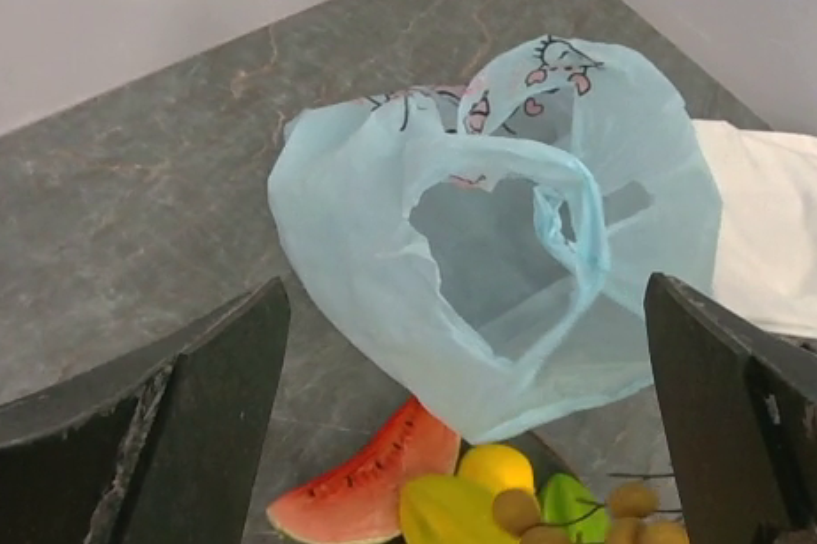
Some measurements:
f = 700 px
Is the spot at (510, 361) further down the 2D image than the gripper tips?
Yes.

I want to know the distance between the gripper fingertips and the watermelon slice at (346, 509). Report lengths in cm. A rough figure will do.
Around 36 centimetres, I'd say.

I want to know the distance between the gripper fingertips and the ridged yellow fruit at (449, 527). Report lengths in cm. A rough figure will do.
Around 32 centimetres, I'd say.

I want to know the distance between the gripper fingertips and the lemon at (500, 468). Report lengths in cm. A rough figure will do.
Around 36 centimetres, I'd say.

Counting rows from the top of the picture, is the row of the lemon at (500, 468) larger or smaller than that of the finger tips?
The row number is larger for the lemon at (500, 468).

